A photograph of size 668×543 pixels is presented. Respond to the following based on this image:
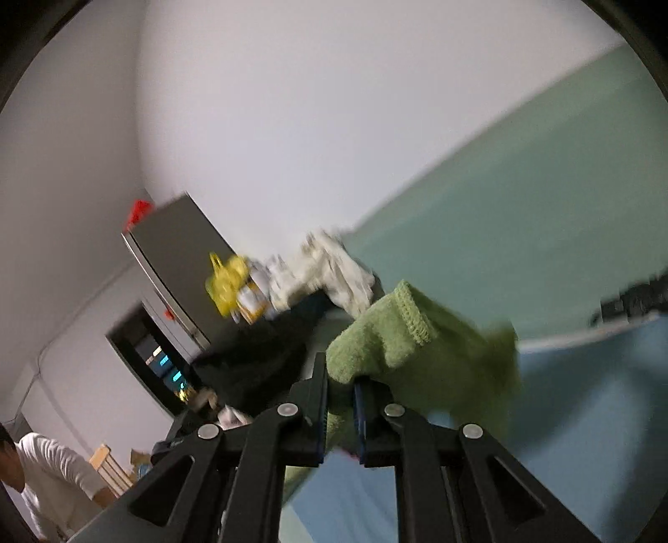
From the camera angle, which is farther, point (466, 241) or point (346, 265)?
point (346, 265)

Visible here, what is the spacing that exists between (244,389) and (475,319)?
53.2cm

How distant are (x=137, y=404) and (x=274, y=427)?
307.6 centimetres

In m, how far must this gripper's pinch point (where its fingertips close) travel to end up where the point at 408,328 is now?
0.050

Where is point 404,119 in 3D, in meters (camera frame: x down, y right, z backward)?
(-0.357, 0.158, -0.451)

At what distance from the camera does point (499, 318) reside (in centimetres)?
46.6

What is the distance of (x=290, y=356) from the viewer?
0.566 meters

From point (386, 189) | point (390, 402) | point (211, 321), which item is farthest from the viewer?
point (211, 321)

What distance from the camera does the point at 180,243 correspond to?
1.251m

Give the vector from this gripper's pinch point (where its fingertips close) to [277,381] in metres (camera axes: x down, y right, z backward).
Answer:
(0.181, -0.122, -0.417)

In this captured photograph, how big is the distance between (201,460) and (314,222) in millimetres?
828

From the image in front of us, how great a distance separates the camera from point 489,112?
1.080 feet

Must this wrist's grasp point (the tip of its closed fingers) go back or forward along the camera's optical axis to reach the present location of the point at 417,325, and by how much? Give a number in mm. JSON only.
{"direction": "back", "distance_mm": 37}

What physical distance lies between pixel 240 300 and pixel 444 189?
3.422ft

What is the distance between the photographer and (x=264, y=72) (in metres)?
0.548

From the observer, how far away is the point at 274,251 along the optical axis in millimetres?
1087

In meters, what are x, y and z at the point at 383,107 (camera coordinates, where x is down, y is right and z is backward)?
(-0.392, 0.115, -0.458)

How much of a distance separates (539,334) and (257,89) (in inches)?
38.72

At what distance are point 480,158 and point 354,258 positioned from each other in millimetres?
422

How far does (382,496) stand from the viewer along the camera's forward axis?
35.3 centimetres

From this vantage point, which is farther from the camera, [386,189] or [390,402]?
[386,189]

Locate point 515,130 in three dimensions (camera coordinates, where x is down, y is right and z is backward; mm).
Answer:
(-253, 301, -278)

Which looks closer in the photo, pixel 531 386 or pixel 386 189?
pixel 531 386

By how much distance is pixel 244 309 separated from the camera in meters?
1.182

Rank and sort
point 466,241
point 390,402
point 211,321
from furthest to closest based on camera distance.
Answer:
1. point 211,321
2. point 466,241
3. point 390,402

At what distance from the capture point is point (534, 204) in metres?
0.308

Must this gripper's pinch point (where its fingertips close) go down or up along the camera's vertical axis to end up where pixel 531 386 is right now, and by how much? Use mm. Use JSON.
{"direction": "down", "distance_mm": 136}
